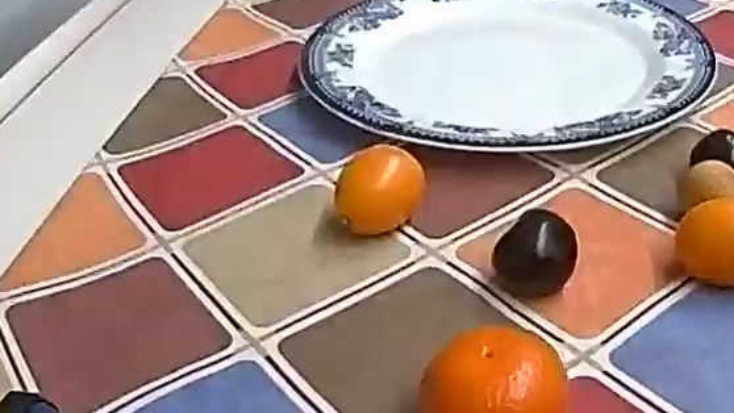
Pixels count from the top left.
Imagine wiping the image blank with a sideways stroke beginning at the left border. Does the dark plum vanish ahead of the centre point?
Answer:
No.
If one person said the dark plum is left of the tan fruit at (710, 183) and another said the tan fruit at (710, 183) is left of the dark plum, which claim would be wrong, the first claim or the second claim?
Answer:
The second claim.
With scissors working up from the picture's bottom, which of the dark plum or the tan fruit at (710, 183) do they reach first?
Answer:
The dark plum.
